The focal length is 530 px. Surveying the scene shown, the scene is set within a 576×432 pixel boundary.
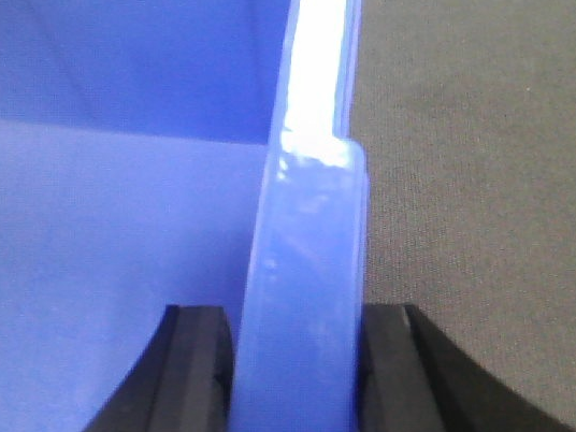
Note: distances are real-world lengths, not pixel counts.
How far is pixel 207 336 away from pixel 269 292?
1.4 centimetres

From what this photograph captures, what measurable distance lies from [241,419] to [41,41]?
230 millimetres

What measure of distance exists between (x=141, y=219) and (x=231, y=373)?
0.21 m

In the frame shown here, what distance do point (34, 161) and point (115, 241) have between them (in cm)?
7.6

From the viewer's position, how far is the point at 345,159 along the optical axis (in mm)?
108

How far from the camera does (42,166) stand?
1.041ft

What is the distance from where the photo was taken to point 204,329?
103 millimetres

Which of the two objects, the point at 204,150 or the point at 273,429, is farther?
the point at 204,150

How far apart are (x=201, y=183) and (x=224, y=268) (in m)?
0.05

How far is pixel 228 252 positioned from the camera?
0.30 m

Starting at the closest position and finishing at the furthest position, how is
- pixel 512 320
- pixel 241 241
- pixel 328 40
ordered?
pixel 328 40
pixel 241 241
pixel 512 320

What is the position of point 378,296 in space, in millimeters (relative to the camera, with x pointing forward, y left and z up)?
(353, -59, -53)

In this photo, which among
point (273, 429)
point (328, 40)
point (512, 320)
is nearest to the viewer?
point (273, 429)

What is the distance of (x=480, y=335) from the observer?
0.34 meters

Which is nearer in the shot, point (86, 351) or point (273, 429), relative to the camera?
point (273, 429)

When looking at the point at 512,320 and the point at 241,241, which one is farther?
the point at 512,320

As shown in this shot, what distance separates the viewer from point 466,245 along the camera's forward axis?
0.38 m

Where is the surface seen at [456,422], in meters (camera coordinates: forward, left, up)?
(0.078, -0.024, -0.030)

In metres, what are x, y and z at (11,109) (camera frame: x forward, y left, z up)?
(0.317, 0.166, 0.064)

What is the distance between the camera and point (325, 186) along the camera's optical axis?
10.6cm

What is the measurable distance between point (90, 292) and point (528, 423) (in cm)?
25.2

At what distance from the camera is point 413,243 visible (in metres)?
0.38

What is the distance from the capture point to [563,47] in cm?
48.5
